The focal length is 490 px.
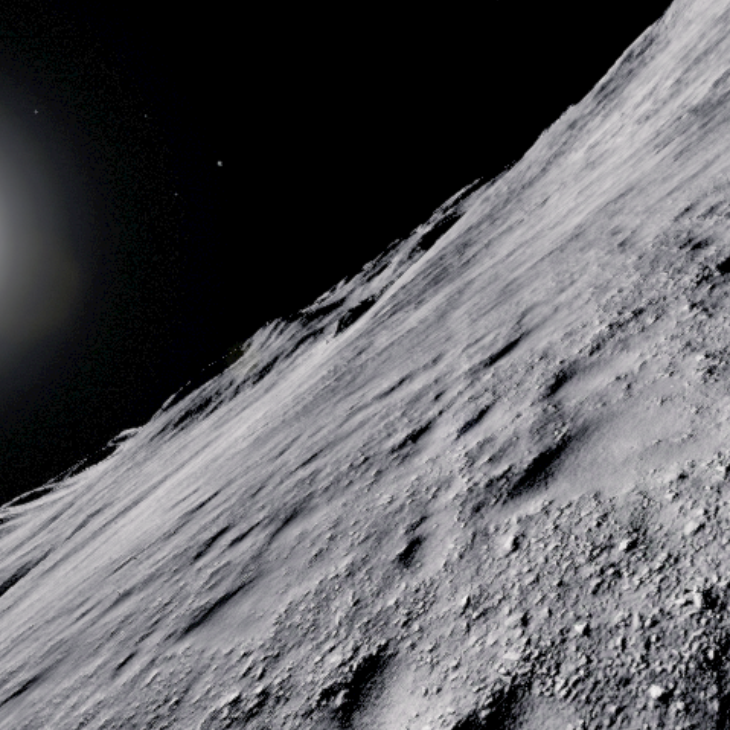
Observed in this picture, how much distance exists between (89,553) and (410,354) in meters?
36.6

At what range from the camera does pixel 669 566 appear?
267cm

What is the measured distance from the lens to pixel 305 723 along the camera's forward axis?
3150 millimetres

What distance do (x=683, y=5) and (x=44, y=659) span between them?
273 feet

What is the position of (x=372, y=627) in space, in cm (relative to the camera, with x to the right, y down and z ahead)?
(5, 204, 369)

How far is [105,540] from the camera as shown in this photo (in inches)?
1475

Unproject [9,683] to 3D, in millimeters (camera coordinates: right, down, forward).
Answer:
(-5900, 5293, 7468)

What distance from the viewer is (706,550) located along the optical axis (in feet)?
8.63

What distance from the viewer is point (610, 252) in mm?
9657

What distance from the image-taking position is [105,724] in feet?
15.0

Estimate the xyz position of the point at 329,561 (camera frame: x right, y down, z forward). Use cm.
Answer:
(-38, 210, 508)

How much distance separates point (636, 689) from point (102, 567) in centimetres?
1319

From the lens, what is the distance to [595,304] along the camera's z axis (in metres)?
7.47

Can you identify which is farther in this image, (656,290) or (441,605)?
(656,290)

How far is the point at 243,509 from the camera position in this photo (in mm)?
8932

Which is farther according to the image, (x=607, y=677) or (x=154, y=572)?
(x=154, y=572)

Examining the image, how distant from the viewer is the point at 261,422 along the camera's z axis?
20.4 m

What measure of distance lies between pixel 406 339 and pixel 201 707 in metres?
13.2

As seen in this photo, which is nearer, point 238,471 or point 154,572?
point 154,572

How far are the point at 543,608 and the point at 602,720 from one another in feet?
2.49

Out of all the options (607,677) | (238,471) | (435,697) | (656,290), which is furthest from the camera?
(238,471)

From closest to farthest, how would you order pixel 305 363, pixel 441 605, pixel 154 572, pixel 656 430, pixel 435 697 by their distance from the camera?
1. pixel 435 697
2. pixel 441 605
3. pixel 656 430
4. pixel 154 572
5. pixel 305 363

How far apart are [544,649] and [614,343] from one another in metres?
4.05
